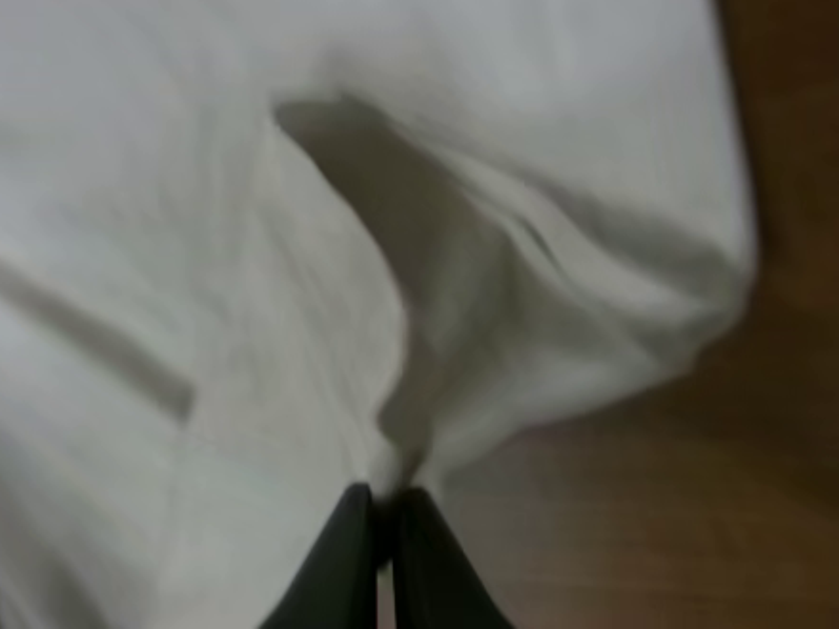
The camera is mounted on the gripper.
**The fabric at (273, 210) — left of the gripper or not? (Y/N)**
Y

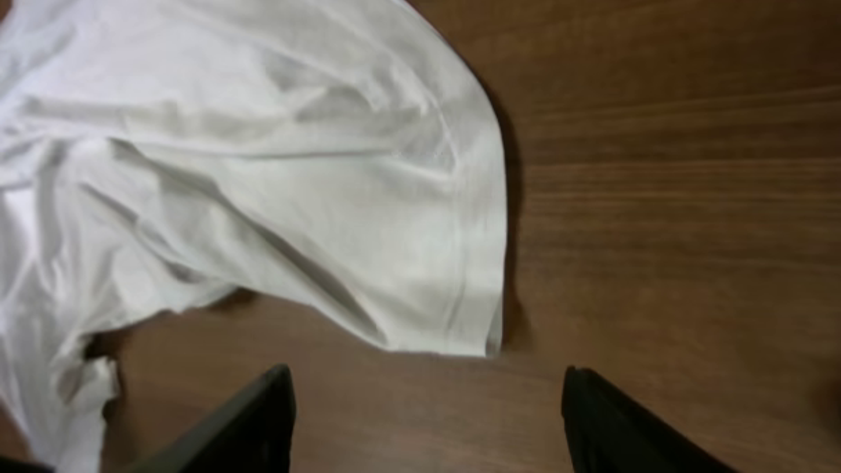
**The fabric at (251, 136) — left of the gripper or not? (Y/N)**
Y

